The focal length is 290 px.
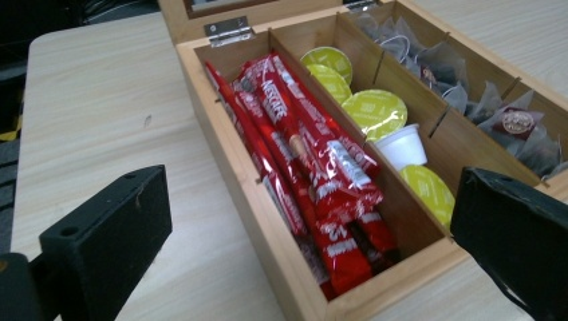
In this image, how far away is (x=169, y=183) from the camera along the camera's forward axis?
240 mm

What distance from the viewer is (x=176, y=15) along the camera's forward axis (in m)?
0.227

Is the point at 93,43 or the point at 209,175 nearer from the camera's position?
the point at 209,175

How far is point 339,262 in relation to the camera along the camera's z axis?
0.145 meters

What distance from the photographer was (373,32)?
0.919 ft

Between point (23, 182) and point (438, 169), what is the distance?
0.334 m

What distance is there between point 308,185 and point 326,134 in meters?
0.040

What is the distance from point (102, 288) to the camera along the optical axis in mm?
61

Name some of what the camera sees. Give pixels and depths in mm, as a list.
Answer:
- red packet [314, 166]: 151 mm

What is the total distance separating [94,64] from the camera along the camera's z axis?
33.9 centimetres

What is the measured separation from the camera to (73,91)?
30.9cm

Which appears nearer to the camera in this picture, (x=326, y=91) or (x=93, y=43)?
(x=326, y=91)

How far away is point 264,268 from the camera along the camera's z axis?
191 millimetres

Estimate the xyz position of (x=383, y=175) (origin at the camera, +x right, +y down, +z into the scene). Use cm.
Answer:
(5.8, 0.9, 17.0)

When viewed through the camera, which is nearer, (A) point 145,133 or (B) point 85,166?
(B) point 85,166

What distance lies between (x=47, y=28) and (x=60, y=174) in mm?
1432

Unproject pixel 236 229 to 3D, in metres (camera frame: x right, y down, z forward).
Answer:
(-0.036, 0.051, 0.217)

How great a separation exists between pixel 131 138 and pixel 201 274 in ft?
0.492
